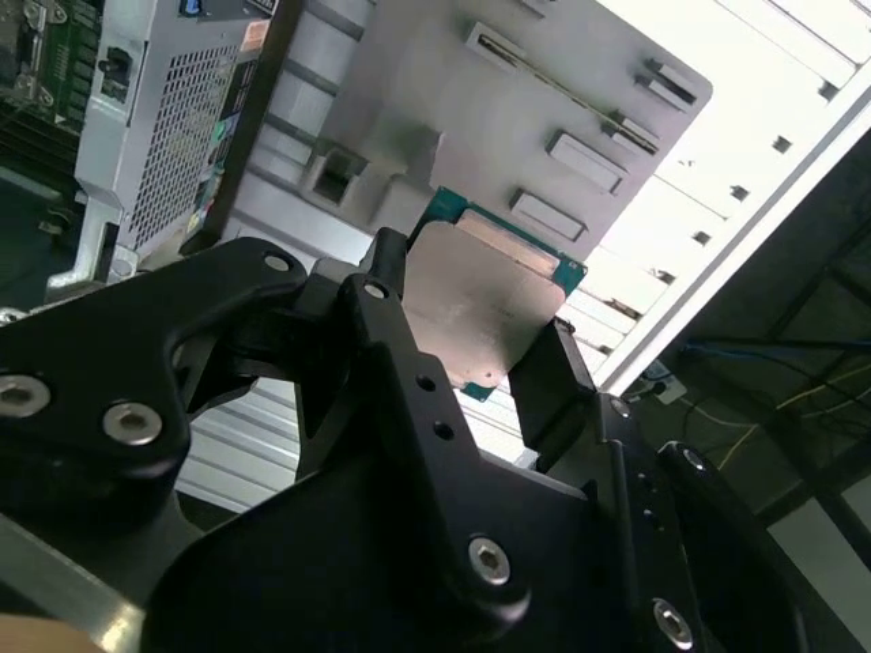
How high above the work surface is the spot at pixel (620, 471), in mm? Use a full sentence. The spot at pixel (620, 471) is 323 mm above the work surface.
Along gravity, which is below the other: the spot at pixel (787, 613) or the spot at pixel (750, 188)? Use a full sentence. The one that's lower is the spot at pixel (750, 188).
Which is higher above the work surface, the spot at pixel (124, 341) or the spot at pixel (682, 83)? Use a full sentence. The one that's higher is the spot at pixel (124, 341).
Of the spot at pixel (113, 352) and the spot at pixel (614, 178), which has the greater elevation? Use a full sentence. The one that's higher is the spot at pixel (113, 352).
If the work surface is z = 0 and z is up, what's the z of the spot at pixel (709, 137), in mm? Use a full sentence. Measured up from the work surface, the spot at pixel (709, 137) is at 0 mm.
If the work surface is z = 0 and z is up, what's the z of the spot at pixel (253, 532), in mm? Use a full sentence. Relative to the work surface, the height of the spot at pixel (253, 532) is 352 mm.
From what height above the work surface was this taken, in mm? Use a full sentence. The camera is 390 mm above the work surface.
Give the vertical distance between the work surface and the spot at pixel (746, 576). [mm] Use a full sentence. Measured up from the work surface, the spot at pixel (746, 576) is at 333 mm.
